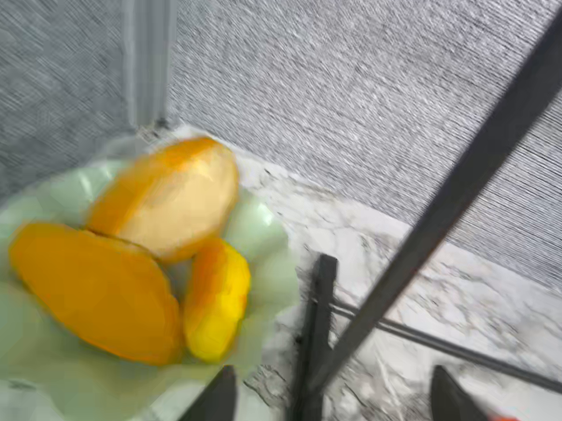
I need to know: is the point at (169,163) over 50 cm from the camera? No.
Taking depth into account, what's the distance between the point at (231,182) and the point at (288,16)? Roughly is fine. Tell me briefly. My estimate is 26 cm.
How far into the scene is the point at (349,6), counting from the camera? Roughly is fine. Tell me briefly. It's 39 cm away.
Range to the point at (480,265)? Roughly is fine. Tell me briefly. It's 47 cm away.
